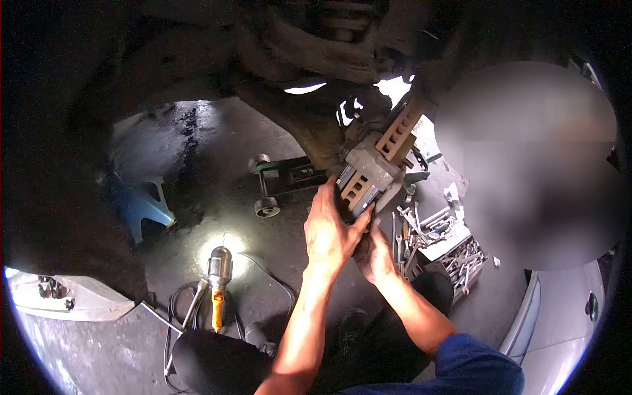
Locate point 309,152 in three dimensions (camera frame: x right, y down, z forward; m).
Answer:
(0.001, -0.125, 0.505)

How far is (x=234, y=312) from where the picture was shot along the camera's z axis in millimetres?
596

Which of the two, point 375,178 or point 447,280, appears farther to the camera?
point 447,280

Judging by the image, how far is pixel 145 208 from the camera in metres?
0.576

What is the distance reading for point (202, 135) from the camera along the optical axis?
90.1 cm

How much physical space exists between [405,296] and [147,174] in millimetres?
1005

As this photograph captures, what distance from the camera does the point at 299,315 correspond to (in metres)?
0.298

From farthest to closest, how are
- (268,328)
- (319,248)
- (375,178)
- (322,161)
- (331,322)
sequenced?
(331,322)
(268,328)
(322,161)
(319,248)
(375,178)

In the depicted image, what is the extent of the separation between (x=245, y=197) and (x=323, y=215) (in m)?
0.581

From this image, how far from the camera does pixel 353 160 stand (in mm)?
254

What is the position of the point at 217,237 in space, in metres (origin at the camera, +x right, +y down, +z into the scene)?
(-0.352, 0.138, 0.713)

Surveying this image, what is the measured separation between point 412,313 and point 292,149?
84.1 centimetres

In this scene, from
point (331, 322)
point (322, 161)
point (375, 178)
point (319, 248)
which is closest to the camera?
point (375, 178)

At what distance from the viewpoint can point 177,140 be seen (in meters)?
0.853

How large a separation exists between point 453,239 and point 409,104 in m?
0.949

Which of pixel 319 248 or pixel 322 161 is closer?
pixel 319 248

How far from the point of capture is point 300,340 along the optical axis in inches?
11.41

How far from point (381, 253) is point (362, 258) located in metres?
0.065

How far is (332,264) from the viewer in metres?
0.292

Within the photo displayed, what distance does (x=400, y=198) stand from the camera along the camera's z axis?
37.02 inches

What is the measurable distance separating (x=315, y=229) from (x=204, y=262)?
1.848ft

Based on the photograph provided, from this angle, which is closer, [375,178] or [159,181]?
[375,178]

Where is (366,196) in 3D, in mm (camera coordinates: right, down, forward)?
(82, -7, 282)
